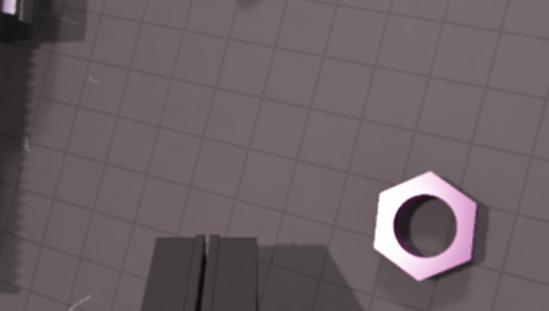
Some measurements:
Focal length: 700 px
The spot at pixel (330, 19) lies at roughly 137 mm from the camera.
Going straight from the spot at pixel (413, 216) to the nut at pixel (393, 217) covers 9 mm.
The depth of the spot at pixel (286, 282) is 134 mm.
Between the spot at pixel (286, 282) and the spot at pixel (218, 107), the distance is 38 mm.
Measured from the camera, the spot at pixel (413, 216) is 127 mm away.
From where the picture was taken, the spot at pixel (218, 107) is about 143 mm away.
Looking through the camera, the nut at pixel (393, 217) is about 120 mm away.
